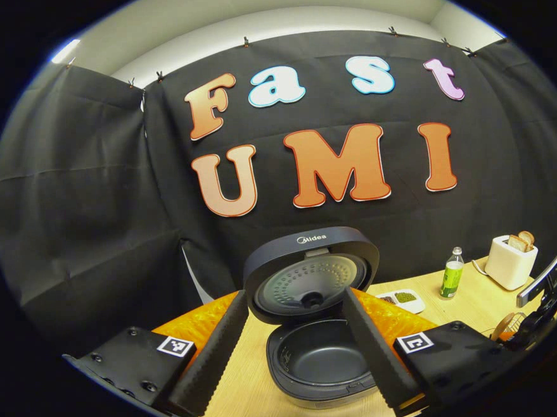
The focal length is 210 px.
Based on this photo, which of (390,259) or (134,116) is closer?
(390,259)

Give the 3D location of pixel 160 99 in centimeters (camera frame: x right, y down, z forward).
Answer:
(-70.2, -71.6, 86.4)

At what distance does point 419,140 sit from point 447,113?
0.219 metres

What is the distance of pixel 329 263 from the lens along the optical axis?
0.290 m

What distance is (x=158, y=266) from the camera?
30.63 inches

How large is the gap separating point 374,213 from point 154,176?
104.4 cm

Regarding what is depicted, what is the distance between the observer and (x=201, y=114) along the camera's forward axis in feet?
2.695

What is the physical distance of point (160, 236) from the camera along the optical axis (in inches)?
33.48

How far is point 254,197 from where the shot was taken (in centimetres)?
82.6

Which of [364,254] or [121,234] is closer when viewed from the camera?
[364,254]

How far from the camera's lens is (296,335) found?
0.339m

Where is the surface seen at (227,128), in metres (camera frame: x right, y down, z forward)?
(-0.227, -0.392, 0.796)

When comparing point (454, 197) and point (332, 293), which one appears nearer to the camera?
point (332, 293)

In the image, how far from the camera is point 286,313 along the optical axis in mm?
356

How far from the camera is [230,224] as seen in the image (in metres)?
0.897

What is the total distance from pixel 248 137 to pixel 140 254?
721mm

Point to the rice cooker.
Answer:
[320, 362]

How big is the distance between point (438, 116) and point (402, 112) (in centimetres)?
16.2
